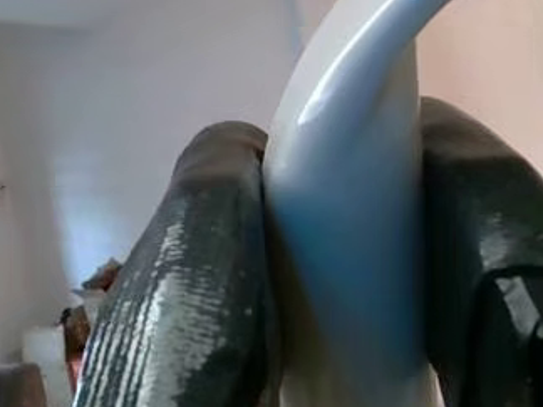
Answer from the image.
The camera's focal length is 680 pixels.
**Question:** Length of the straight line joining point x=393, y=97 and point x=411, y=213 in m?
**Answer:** 0.013 m

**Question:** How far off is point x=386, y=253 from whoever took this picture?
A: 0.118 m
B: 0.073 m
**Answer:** B

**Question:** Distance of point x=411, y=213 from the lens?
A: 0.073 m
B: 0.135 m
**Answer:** A

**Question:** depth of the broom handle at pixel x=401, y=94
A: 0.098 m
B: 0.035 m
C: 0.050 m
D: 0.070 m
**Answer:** D

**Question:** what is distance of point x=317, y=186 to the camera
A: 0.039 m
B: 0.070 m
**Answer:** B

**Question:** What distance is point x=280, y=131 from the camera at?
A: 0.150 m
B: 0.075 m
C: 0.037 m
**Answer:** B

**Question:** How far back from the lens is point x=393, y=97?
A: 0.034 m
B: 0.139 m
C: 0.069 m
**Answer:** C

